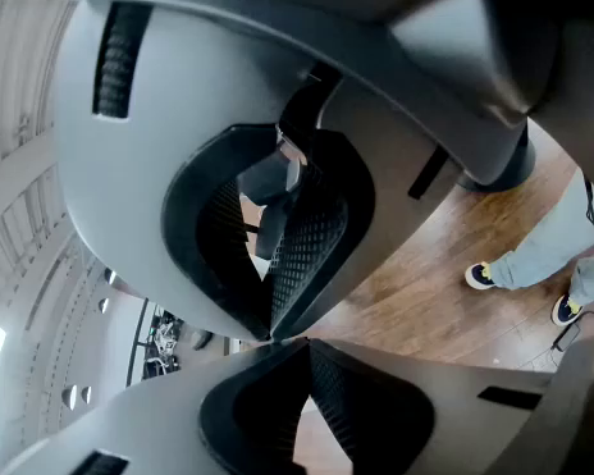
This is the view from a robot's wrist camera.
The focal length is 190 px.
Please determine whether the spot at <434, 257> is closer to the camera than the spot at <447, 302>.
no

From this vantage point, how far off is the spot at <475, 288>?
That's 26.5 inches.

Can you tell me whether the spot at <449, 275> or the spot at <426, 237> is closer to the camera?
The spot at <449, 275>.

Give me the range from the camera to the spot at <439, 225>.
I'd estimate 35.8 inches.

